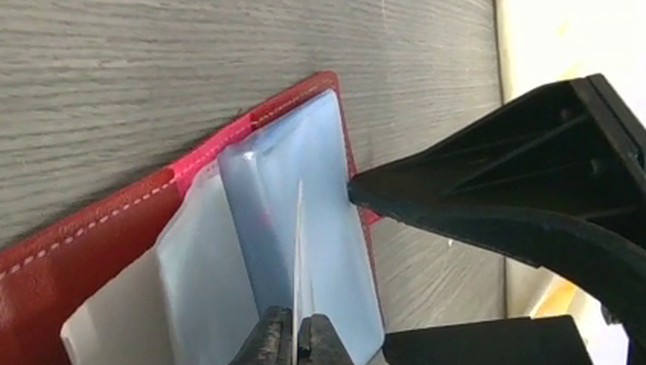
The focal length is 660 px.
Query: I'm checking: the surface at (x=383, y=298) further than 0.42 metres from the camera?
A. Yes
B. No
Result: B. No
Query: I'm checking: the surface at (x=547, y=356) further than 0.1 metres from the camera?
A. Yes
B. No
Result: A. Yes
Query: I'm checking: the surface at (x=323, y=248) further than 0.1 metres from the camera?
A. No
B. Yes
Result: B. Yes
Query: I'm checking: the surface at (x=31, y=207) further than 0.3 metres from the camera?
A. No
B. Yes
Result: A. No
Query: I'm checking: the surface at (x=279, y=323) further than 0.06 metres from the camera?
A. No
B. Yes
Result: B. Yes
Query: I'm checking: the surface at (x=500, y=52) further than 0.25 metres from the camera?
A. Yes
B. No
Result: A. Yes
